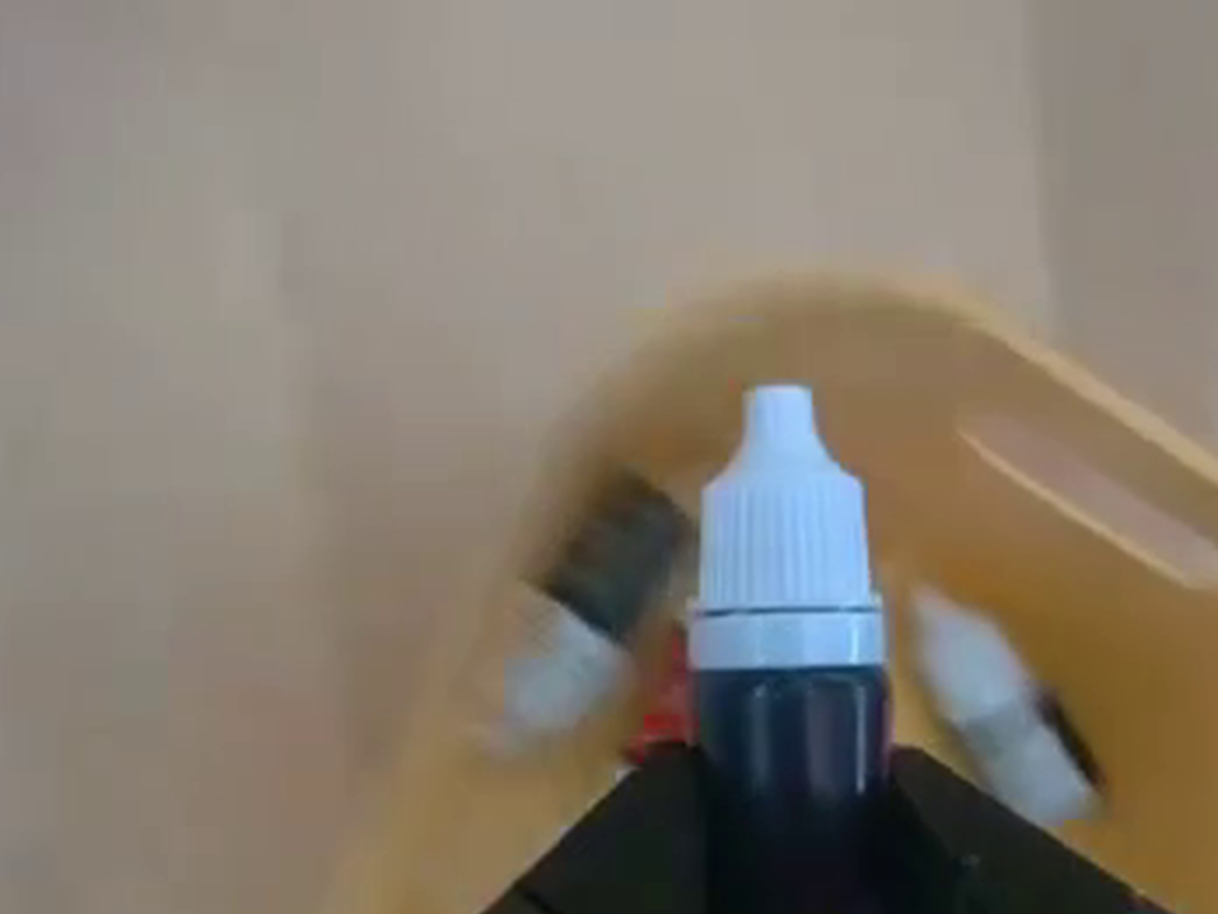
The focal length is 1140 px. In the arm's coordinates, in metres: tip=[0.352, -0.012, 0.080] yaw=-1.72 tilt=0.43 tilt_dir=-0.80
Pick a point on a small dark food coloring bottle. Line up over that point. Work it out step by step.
Small dark food coloring bottle: at (785, 737)
Spot straight below the gripper: (778, 806)
Error right in the image ~ -0.004 m
Error up in the image ~ 0.008 m
Image right, in the arm's axes = (cos(yaw), sin(yaw)) = (cos(-1.72), sin(-1.72)) = (-0.149, -0.989)
Image up, in the arm's axes = (-sin(yaw), cos(yaw)) = (0.989, -0.149)
Move = error right * image right + error up * image up = -0.004 * (-0.149, -0.989) + 0.008 * (0.989, -0.149) = (0.009, 0.003) m
Goal = tip + move = (0.352, -0.012) + (0.009, 0.003) = (0.361, -0.009) m
Length of the move = sqrt(0.009**2 + 0.003**2) = 0.009 m
Lined up before moving (within 0.02 m)? 0.009 < 0.02, so yes
